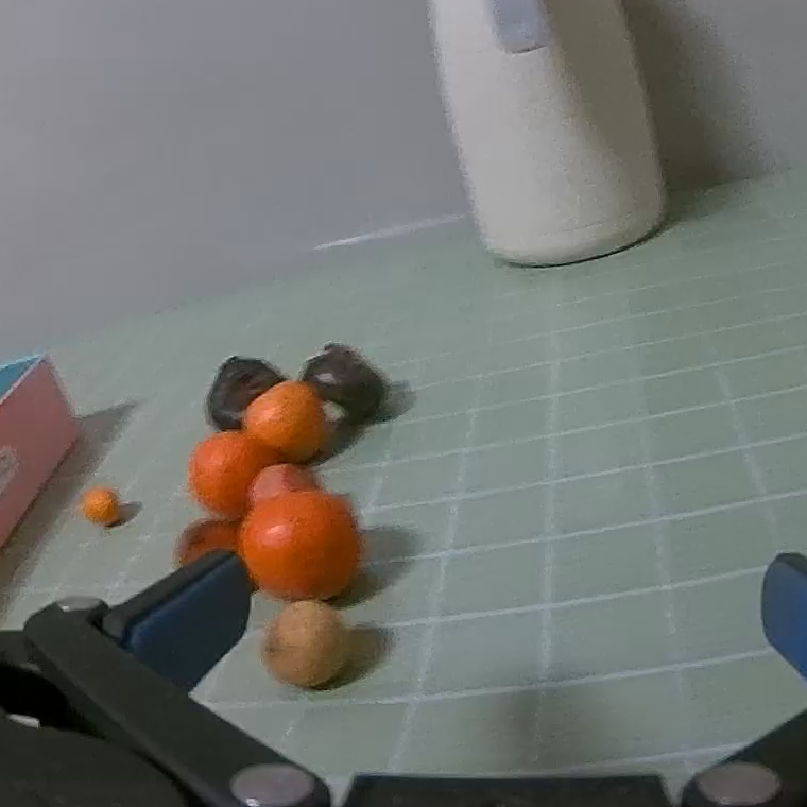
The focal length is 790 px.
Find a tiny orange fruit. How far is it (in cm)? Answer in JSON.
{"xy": [289, 414], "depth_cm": 33.8}
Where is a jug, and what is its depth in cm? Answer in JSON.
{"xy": [548, 113], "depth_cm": 45.2}
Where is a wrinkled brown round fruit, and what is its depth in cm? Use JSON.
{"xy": [306, 645], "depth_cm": 21.5}
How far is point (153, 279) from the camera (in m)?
0.680
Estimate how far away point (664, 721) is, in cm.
18.4
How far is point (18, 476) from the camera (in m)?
0.375
